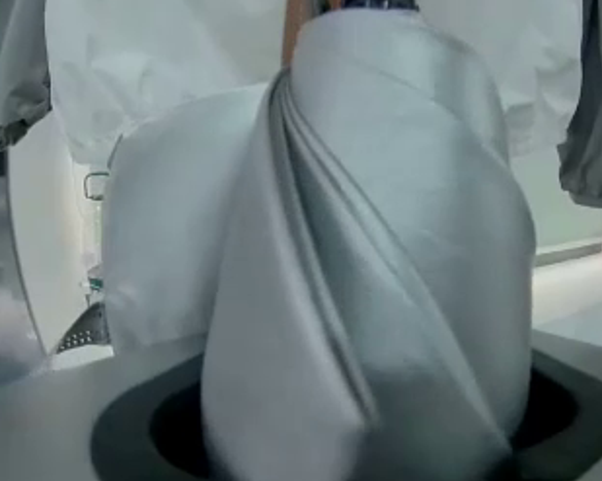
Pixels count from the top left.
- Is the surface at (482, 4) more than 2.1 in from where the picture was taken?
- yes
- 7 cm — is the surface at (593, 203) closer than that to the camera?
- no
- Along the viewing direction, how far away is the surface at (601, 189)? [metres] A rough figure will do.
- about 0.16 m
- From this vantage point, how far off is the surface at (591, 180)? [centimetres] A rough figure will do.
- about 17 cm
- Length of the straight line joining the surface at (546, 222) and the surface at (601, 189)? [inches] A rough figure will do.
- about 34 in
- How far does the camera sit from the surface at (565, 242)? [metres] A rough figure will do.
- about 0.84 m
